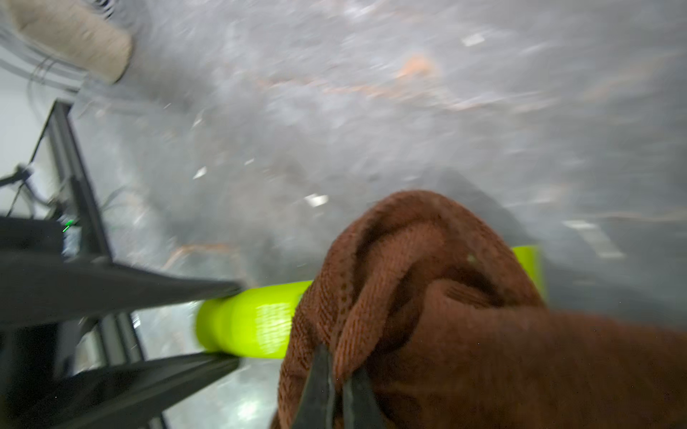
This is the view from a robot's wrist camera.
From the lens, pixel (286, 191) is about 15.2 cm away.
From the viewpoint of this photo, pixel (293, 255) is 14.2 cm away.
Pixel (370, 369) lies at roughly 7.6 cm from the camera.
